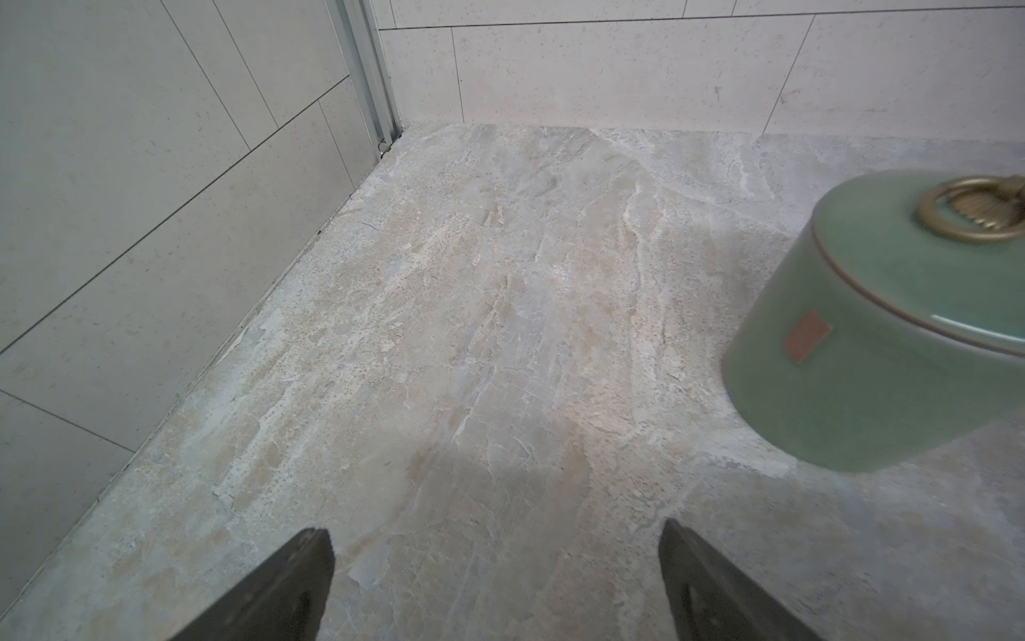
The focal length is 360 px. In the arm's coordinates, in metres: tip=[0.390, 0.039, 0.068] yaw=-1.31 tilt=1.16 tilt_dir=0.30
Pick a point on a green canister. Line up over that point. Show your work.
Green canister: at (873, 359)
Spot straight below the gripper: (513, 572)
Error right in the image ≈ 0.115 m
Error up in the image ≈ 0.042 m
Image right, in the arm's axes = (cos(yaw), sin(yaw)) = (cos(-1.31), sin(-1.31)) = (0.258, -0.966)
Image up, in the arm's axes = (-sin(yaw), cos(yaw)) = (0.966, 0.258)
Move = error right × image right + error up × image up = 0.115 × (0.258, -0.966) + 0.042 × (0.966, 0.258) = (0.070, -0.100) m
New position = tip + move = (0.390, 0.039) + (0.070, -0.100) = (0.460, -0.061) m
Distance to move = √(0.070² + (-0.100)²) = 0.122 m
Lined up to begin with (within 0.02 m)? 0.122 ≥ 0.02, so no
